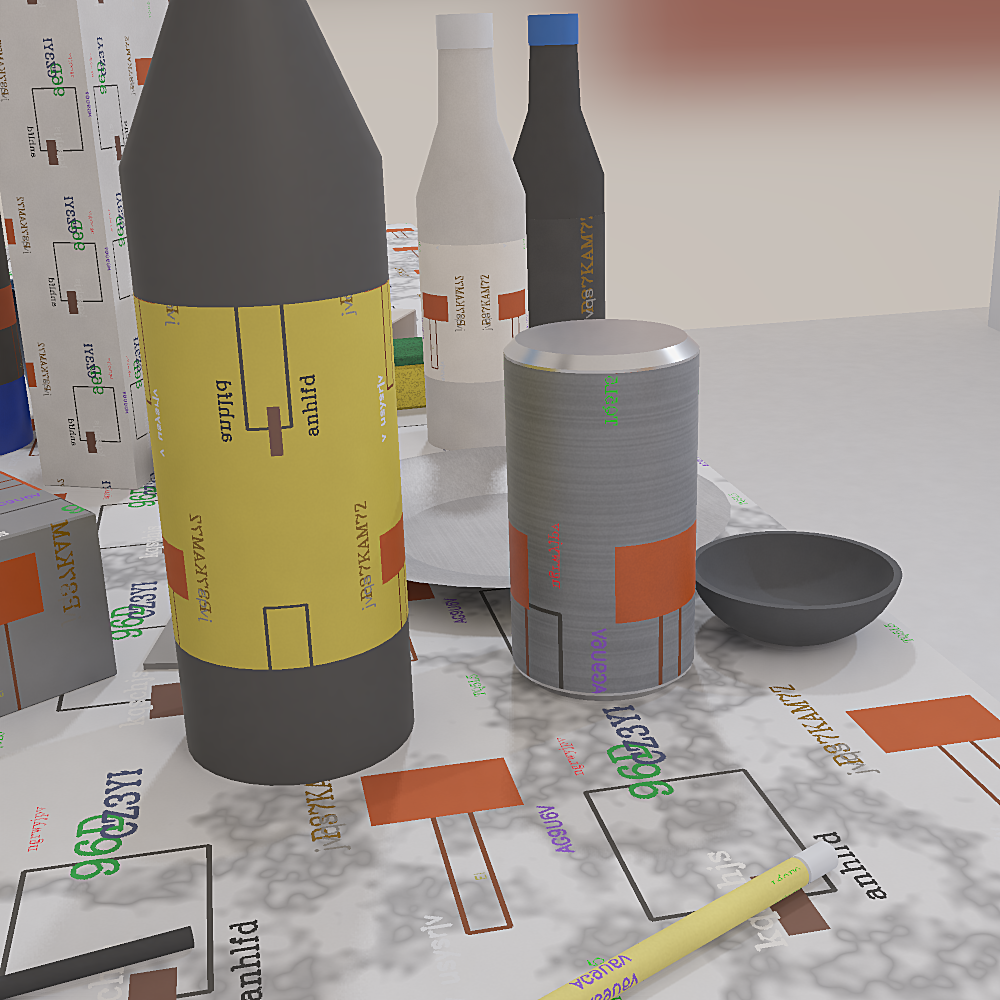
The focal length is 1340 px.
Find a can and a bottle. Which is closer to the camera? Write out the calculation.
Can: pixel (602, 505), depth ~ 43.6 cm
Bottle: pixel (560, 182), depth ~ 79.6 cm
Compare the depths: 43.6 < 79.6
Closer: can
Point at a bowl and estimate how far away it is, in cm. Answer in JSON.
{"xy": [796, 582], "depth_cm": 53.8}
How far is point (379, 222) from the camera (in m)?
0.390
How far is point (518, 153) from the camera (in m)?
0.810
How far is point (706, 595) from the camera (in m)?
0.495
